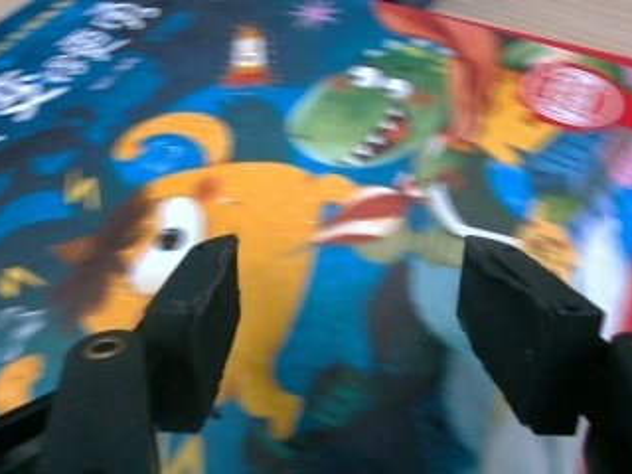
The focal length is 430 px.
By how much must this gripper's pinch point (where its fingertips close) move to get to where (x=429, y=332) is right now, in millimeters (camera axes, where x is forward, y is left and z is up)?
(13, -25, -20)

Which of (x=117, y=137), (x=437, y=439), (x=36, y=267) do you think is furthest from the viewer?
(x=117, y=137)

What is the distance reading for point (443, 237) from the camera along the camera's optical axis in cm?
14.0

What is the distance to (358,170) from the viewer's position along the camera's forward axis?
156mm

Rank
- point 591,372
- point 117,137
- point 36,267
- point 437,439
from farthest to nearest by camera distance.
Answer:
1. point 117,137
2. point 36,267
3. point 437,439
4. point 591,372

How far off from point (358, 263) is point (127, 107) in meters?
0.118

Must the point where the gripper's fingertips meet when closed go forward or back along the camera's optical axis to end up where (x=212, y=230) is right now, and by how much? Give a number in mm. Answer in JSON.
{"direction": "forward", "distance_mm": 32}

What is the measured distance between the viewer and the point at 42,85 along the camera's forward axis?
0.613ft

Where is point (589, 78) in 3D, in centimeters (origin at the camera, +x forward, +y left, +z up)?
(17.3, -11.0, 6.4)

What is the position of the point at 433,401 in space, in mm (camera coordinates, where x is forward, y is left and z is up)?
(116, -32, -45)

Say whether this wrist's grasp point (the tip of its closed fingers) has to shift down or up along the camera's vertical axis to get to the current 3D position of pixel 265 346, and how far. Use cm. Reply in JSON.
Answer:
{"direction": "down", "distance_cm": 2.3}

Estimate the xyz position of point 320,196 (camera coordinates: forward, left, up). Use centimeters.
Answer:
(15.0, -0.2, 1.4)

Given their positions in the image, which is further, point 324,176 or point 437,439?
point 324,176

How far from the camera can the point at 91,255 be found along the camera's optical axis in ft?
0.461

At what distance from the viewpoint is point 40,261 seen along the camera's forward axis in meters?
0.140

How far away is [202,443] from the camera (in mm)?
95

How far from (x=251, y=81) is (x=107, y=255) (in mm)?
94

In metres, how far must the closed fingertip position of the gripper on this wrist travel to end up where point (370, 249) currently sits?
0.029

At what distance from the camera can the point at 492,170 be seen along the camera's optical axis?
153 mm

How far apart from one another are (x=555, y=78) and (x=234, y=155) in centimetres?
13.3

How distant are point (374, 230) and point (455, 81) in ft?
0.263

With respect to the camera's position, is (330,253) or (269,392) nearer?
(269,392)

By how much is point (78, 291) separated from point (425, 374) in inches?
4.29

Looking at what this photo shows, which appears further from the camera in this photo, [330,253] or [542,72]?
[542,72]

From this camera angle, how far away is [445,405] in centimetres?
11.5

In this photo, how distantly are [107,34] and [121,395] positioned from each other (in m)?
0.206

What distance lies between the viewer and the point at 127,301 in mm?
127
